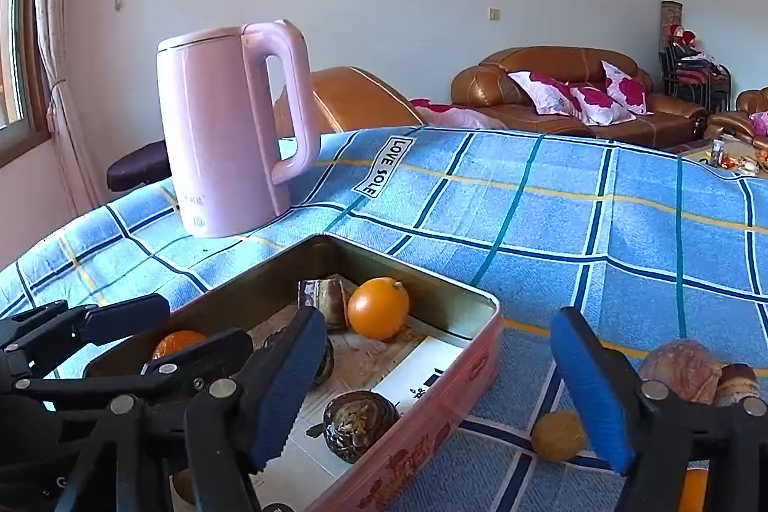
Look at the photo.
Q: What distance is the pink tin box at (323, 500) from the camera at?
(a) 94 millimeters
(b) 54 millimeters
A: a
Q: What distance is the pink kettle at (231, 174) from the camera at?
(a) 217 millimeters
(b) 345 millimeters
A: b
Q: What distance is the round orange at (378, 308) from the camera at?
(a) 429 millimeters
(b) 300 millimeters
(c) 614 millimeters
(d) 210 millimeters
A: d
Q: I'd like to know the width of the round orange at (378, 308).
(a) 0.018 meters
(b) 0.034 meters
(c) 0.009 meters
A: b
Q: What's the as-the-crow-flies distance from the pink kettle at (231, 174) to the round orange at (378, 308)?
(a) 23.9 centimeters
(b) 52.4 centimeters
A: a
